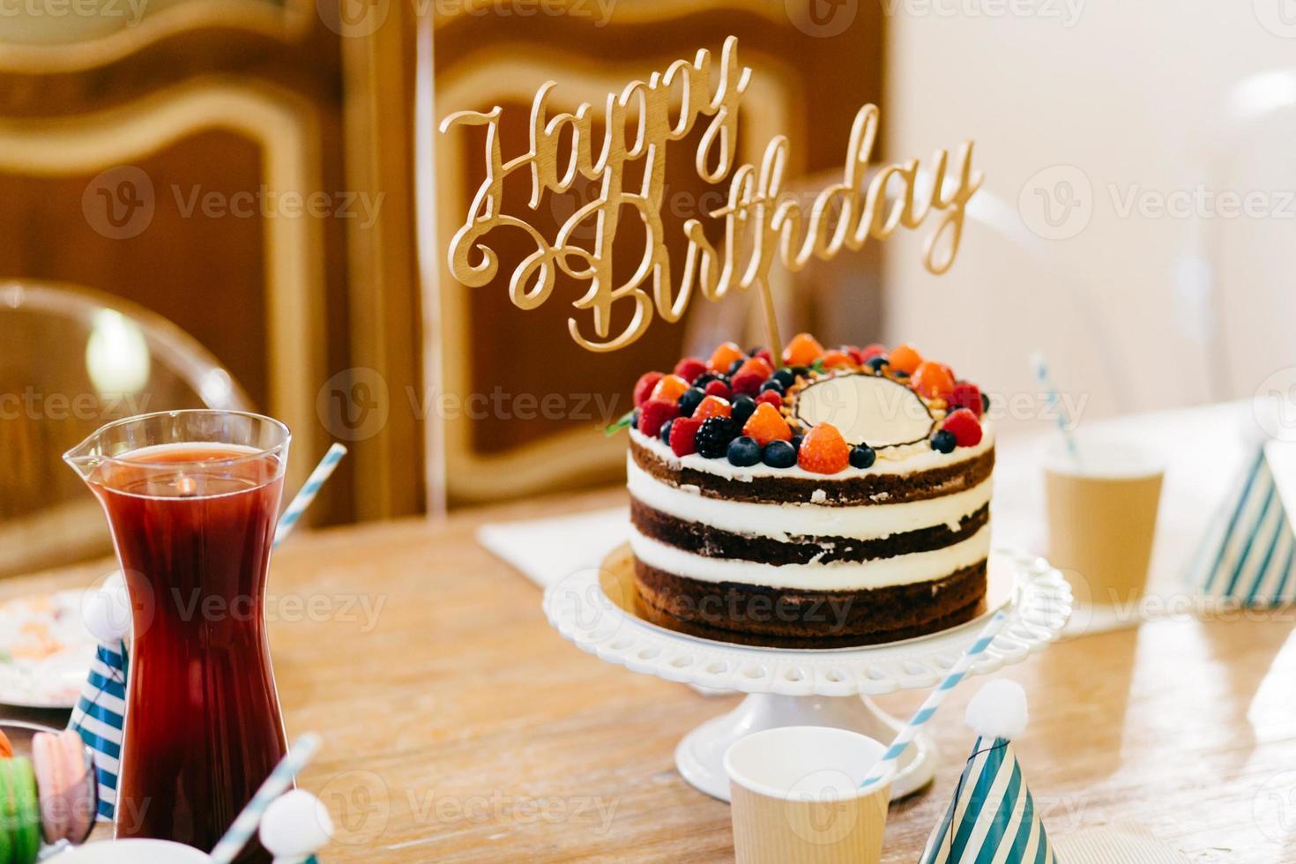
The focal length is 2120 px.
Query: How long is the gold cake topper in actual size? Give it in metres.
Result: 0.269 m.
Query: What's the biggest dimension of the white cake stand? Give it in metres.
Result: It's about 0.242 m long.
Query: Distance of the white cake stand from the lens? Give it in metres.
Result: 1.003 m, roughly.
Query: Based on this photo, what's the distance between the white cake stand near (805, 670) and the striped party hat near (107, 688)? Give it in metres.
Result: 0.329 m
